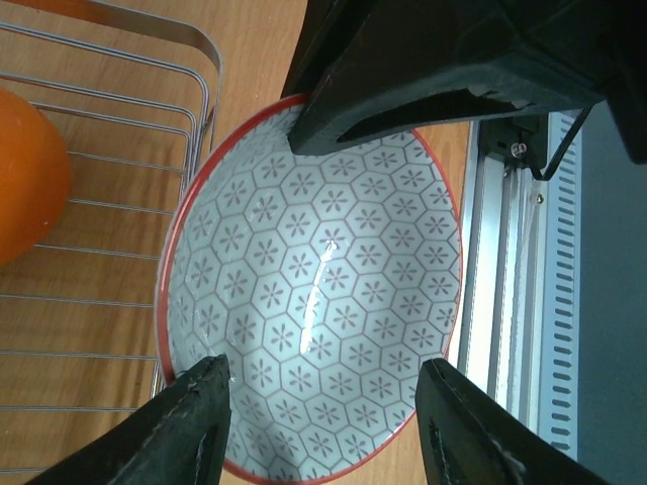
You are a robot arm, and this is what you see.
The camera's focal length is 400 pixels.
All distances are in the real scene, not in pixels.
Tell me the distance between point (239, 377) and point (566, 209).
0.37 m
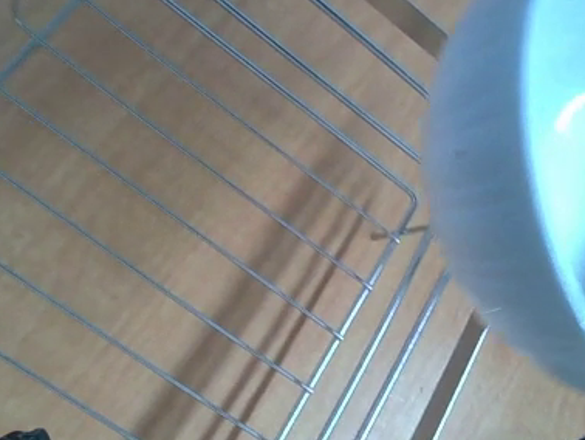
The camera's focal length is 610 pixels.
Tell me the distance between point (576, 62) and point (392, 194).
0.19 m
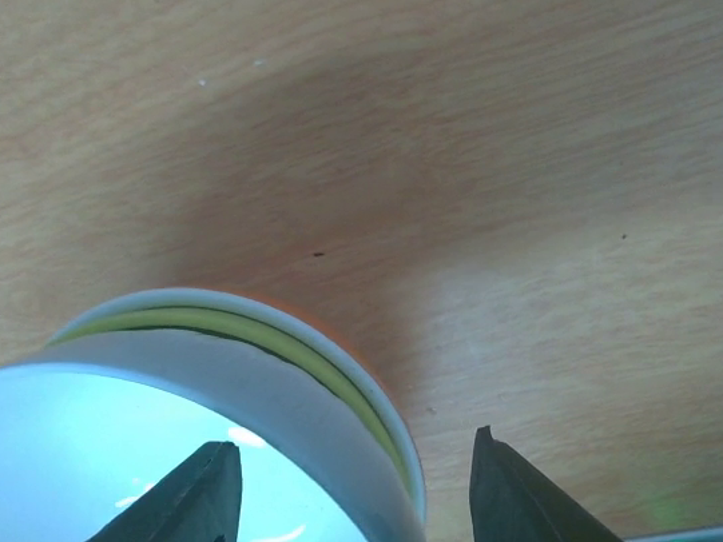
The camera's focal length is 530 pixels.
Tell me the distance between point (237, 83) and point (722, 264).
0.16 m
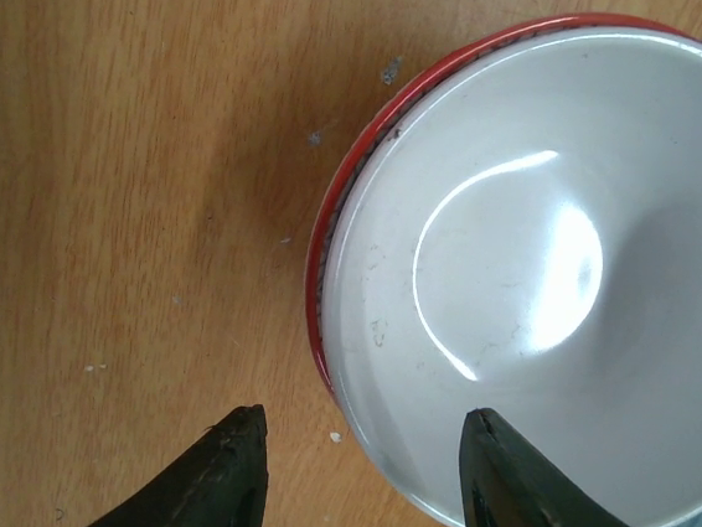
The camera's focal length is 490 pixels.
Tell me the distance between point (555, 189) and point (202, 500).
0.11 m
